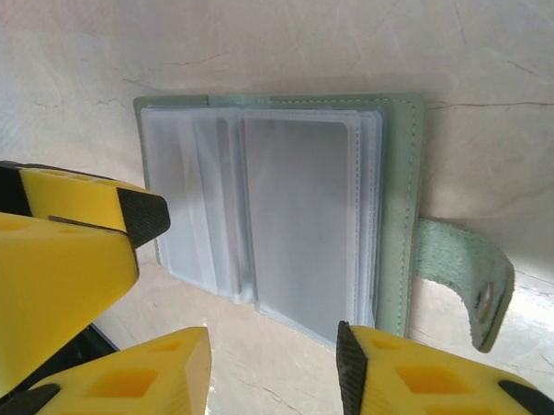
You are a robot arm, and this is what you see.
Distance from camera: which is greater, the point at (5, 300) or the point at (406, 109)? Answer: The point at (406, 109)
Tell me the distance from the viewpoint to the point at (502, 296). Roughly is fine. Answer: 102 millimetres
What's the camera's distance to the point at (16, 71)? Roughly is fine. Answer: 312 millimetres
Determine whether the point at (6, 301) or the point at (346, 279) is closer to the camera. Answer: The point at (6, 301)
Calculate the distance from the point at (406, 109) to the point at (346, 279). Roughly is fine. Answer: 63 millimetres
